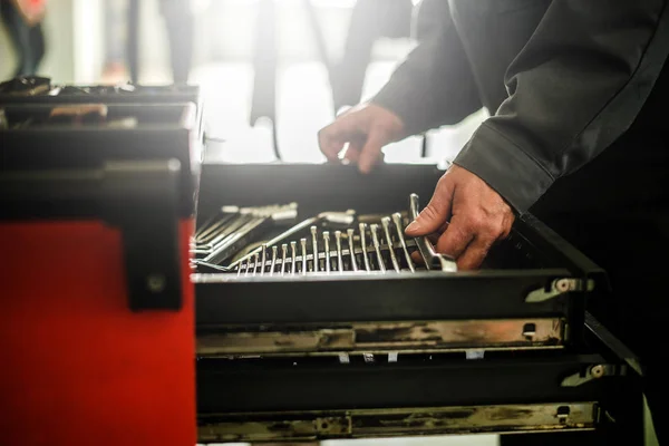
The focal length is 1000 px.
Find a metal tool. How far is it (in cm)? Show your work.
Position in the image: (306, 224)
Endpoints: (230, 264), (355, 211)
Apparent size = √((355 − 230)² + (264 − 211)²) = 136 px
True size ≈ 18.8 cm
Distance from the camera = focal length × true size ÷ apparent size = 1000 × 18.8 ÷ 136 = 138.2 cm
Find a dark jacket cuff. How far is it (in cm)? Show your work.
Position in the image: (505, 167)
Endpoints: (469, 139), (541, 195)
Apparent size = √((541 − 469)² + (195 − 139)²) = 91 px
True size ≈ 10.5 cm
Distance from the camera = focal length × true size ÷ apparent size = 1000 × 10.5 ÷ 91 = 115.4 cm
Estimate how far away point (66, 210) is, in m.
0.88
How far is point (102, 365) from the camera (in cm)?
93.5
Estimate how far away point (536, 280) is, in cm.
102.5
